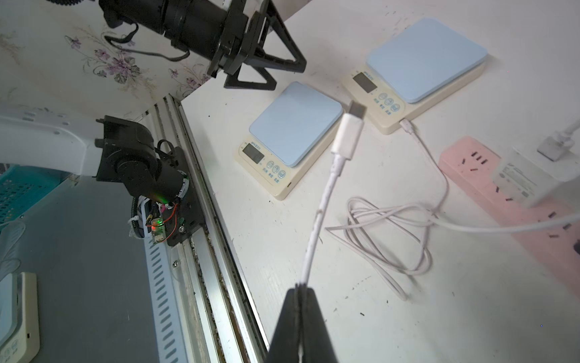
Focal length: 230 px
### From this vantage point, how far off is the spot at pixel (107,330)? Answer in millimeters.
369 mm

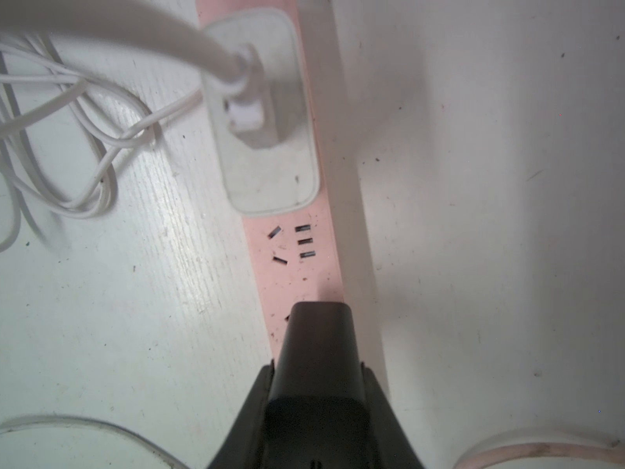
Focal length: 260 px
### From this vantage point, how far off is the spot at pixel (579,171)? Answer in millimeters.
148 mm

